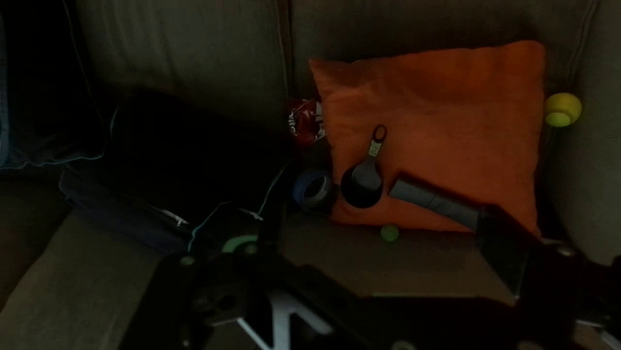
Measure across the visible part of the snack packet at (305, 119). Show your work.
Real size ≈ 9.8 cm
Opposite edges: (303, 99), (308, 145)
Apparent size = √((308 − 303)² + (145 − 99)²) = 46 px
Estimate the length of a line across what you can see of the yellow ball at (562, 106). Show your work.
Real size ≈ 6.3 cm
Opposite edges: (562, 93), (564, 127)
Apparent size = √((564 − 562)² + (127 − 93)²) = 34 px
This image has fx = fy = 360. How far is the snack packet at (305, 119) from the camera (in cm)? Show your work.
Depth = focal length × real size / apparent size = 360 × 9.8 / 46 = 76.7 cm
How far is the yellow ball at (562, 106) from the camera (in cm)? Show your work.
Depth = focal length × real size / apparent size = 360 × 6.3 / 34 = 66.7 cm
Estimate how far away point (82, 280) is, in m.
0.78
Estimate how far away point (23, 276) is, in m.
0.82
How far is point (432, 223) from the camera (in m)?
0.73
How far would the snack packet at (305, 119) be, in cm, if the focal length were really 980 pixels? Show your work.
Depth = focal length × real size / apparent size = 980 × 9.8 / 46 = 208.8 cm
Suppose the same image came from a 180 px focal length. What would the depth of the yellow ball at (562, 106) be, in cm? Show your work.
Depth = focal length × real size / apparent size = 180 × 6.3 / 34 = 33.4 cm
